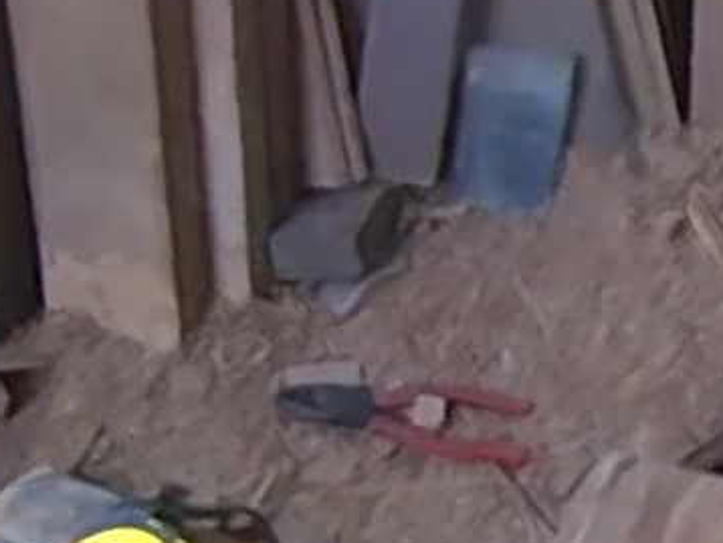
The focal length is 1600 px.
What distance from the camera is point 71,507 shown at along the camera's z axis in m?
0.625

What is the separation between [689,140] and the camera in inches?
51.60

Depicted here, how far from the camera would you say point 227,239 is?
1251 mm

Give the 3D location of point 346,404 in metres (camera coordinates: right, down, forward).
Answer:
(-0.010, 0.099, 1.215)

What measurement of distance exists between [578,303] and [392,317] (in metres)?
0.148

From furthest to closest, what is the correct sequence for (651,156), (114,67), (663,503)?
1. (651,156)
2. (114,67)
3. (663,503)

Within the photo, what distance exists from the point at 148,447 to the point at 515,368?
0.278 meters

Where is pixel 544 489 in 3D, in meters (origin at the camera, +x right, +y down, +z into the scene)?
(0.135, 0.160, 1.187)

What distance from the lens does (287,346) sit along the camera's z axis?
1.255 m

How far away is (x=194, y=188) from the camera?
123.4 centimetres

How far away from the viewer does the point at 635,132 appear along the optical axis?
130.5 centimetres

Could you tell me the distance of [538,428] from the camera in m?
1.211

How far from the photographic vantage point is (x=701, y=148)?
131.1 cm

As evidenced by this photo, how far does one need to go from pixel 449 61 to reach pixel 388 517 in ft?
1.172

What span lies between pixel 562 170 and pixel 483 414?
0.222 m

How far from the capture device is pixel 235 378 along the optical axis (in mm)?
1252

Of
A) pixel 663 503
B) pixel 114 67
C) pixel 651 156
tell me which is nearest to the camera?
pixel 663 503

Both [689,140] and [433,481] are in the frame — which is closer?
[433,481]

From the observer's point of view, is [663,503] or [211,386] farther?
[211,386]

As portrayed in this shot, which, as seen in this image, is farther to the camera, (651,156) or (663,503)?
(651,156)

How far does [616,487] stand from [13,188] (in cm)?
72.7

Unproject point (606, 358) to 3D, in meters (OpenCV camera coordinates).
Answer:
(0.188, 0.067, 1.225)

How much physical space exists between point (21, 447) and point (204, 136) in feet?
0.871
